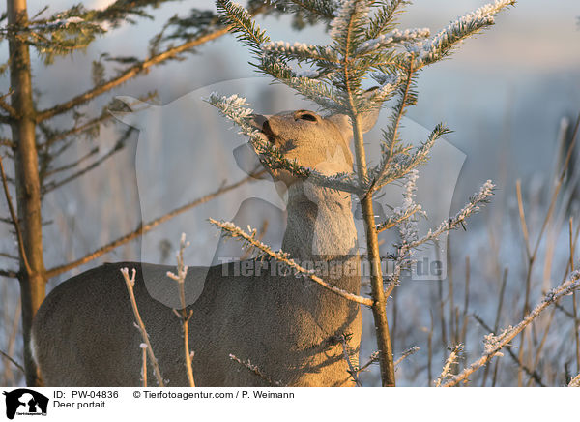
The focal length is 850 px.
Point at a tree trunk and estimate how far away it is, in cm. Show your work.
Position in the image: (374, 268)
Endpoints: (357, 117), (390, 386)
Size in pixels = sqrt((390 - 357)^2 + (386 - 117)^2) = 271 px
Physical size: about 48.6 cm
Depth = focal length * physical size / size in pixels = 850 * 48.6 / 271 = 152.4 cm
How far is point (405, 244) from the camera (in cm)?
155.2
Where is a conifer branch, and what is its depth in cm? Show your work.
Position in the image: (128, 75)
Endpoints: (37, 119), (226, 28)
Size in pixels = sqrt((226 - 37)^2 + (119 - 28)^2) = 210 px
Physical size: about 54.7 cm
Depth = focal length * physical size / size in pixels = 850 * 54.7 / 210 = 221.4 cm
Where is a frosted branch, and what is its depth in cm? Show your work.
Position in the image: (285, 259)
Endpoints: (210, 219), (372, 304)
Size in pixels = sqrt((372 - 210)^2 + (304 - 219)^2) = 183 px
Physical size: about 31.8 cm
Depth = focal length * physical size / size in pixels = 850 * 31.8 / 183 = 147.7 cm
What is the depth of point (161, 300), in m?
1.89
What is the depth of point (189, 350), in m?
1.79
